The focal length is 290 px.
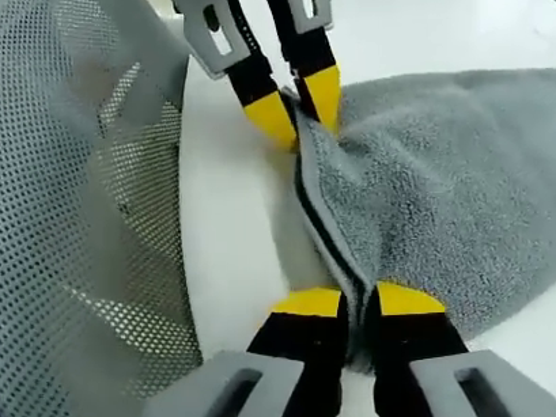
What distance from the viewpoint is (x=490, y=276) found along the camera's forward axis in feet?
0.375

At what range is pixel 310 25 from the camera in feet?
0.425

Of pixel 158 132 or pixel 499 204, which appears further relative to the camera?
pixel 158 132

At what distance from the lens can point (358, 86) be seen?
19.0 cm

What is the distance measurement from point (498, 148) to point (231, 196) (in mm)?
178

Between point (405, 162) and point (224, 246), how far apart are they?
10.9cm

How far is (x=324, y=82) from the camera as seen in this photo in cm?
14.8

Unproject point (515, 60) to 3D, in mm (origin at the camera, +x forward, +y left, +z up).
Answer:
(221, -280, 172)

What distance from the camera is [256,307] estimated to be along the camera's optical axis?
0.450ft

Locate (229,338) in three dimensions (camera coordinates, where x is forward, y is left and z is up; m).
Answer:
(0.131, 0.027, -0.065)

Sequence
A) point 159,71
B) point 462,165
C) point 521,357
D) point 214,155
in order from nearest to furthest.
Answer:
point 521,357
point 462,165
point 214,155
point 159,71

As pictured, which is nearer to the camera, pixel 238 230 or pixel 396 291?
pixel 396 291

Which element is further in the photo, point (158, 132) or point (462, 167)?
point (158, 132)

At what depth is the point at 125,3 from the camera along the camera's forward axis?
6.79 inches

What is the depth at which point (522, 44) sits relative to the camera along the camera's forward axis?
246mm

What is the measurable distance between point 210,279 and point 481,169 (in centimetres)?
17.1

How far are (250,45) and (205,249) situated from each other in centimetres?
11.0

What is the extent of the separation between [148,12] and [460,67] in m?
0.307

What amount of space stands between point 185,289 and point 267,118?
0.104 metres

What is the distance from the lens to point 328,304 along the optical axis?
96 mm

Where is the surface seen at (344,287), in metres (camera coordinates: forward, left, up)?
(0.120, -0.027, -0.035)

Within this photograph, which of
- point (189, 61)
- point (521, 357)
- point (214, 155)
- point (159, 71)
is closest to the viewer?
point (521, 357)

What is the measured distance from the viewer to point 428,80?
183 millimetres
